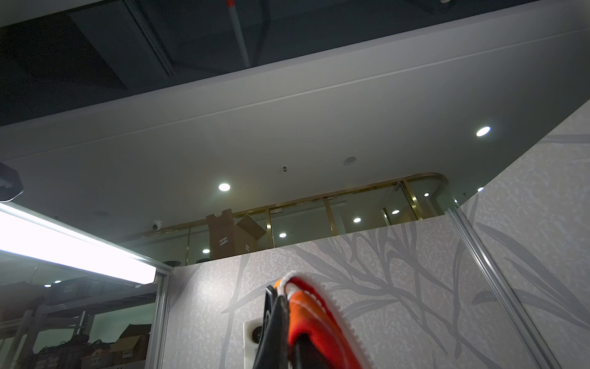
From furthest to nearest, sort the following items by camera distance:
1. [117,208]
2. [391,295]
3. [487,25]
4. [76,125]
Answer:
1. [117,208]
2. [76,125]
3. [487,25]
4. [391,295]

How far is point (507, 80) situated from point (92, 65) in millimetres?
3519

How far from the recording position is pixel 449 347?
558 mm

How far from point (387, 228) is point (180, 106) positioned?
147.0 cm

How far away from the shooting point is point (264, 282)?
0.693 m

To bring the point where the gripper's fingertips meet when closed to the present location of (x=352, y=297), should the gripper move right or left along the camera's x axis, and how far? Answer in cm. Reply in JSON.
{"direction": "right", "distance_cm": 20.3}

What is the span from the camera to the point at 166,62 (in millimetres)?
1647

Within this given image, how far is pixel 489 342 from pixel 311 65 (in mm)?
1438

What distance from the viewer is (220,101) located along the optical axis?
4.808 feet

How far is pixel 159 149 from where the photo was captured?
1.719 metres

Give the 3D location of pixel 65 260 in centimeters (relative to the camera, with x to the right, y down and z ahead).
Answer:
(-44.5, 13.9, 41.6)

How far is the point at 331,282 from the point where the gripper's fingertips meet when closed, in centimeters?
63.9

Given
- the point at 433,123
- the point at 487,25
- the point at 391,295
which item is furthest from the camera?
the point at 433,123

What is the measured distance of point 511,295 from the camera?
1.869 ft

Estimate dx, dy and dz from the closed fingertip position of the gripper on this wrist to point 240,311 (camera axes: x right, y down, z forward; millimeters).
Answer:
(-149, 323, 567)

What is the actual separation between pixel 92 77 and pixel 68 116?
22.29 inches

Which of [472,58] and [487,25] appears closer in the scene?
[487,25]

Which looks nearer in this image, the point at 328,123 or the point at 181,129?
the point at 181,129

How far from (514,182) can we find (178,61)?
7.084 feet

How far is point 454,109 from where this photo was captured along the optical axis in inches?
72.96

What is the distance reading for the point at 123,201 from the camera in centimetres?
218.5

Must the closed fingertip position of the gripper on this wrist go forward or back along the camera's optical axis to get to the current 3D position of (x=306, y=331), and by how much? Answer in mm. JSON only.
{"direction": "back", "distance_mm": 24}

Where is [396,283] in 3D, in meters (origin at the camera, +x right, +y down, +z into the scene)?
(0.340, 0.284, 0.647)

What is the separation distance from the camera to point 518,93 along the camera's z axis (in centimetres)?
180.4

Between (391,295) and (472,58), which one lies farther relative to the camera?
(472,58)

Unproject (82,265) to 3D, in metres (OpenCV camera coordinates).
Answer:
(-0.440, 0.159, 0.445)

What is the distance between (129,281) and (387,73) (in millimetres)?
1776
